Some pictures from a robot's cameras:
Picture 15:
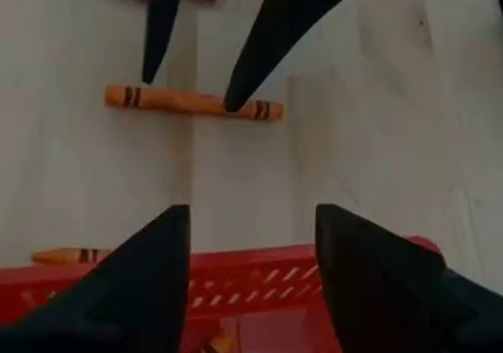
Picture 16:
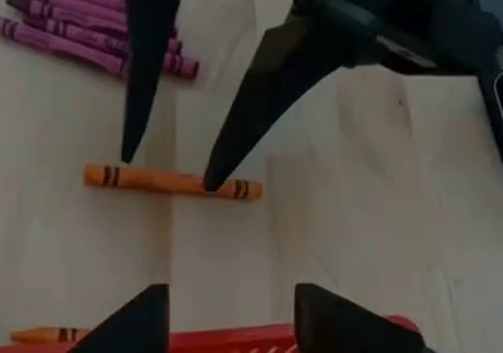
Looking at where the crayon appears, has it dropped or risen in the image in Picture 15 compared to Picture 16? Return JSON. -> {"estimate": "risen"}
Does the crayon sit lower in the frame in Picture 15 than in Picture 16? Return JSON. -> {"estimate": "no"}
